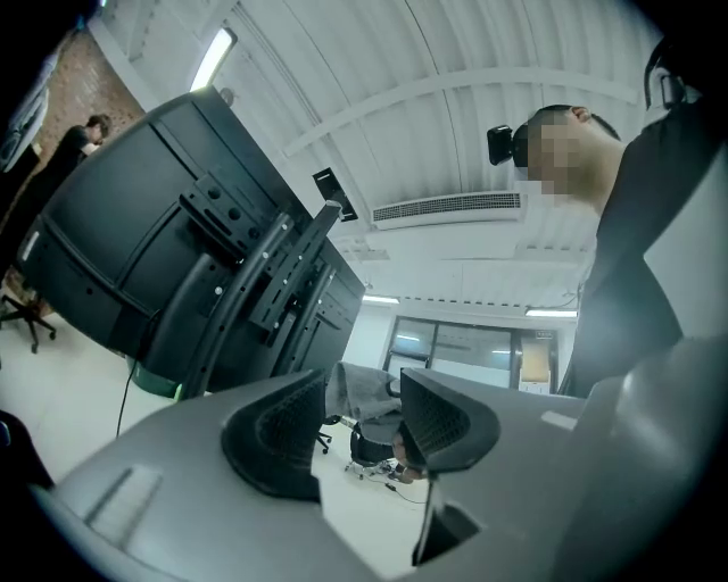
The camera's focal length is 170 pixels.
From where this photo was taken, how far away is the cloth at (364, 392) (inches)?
6.8in

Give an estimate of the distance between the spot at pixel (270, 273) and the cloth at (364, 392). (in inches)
15.5in

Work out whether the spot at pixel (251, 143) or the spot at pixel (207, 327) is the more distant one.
The spot at pixel (251, 143)

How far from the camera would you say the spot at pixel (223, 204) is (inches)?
12.1in

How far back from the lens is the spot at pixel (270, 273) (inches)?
17.0in

